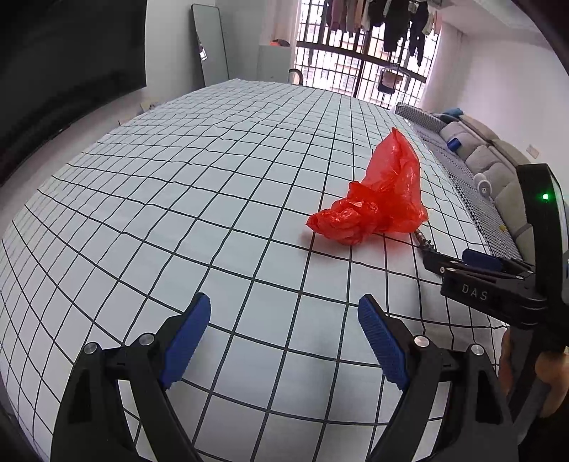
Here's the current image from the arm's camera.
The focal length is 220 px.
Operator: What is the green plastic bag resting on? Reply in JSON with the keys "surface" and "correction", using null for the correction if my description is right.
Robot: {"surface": "a white surface with a grid of dark lines", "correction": "The plastic bag is red, not green."}
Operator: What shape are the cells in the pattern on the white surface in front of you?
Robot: They are roughly square.
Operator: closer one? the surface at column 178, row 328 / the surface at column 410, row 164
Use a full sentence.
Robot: Of the surface at column 178, row 328 and the surface at column 410, row 164, the shallower in depth is the surface at column 178, row 328.
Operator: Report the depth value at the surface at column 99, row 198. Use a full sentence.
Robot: The range from the camera to the surface at column 99, row 198 is 0.218 m.
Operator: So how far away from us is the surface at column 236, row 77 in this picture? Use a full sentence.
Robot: From the lens, the surface at column 236, row 77 is about 1.787 m away.
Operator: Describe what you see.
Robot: A crumpled red plastic bag sits on a white surface with a dark grid pattern, with black and blue gripper parts in the foreground, a person's hand by a second black and blue device at the right, and clothes hanging by a barred window in the background.
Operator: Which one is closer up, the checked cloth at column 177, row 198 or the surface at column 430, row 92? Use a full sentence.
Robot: In the depth comparison of the checked cloth at column 177, row 198 and the surface at column 430, row 92, the closer one is the checked cloth at column 177, row 198.
